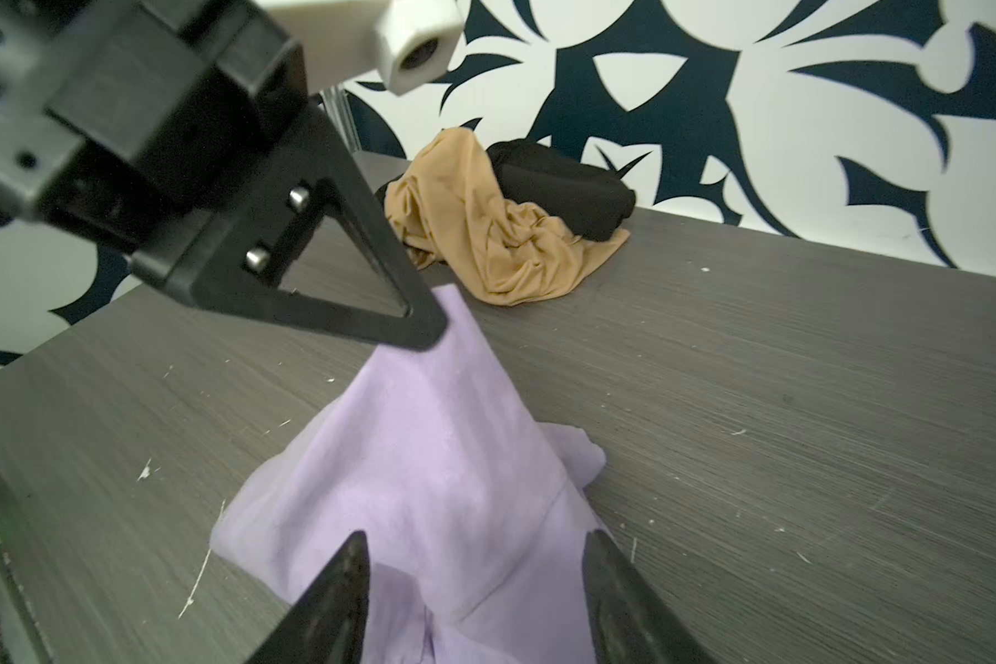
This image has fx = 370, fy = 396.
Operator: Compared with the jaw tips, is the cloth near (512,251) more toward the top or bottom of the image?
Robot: top
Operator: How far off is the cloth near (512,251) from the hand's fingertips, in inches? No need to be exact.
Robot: about 16 inches
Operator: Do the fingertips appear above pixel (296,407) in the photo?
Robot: no
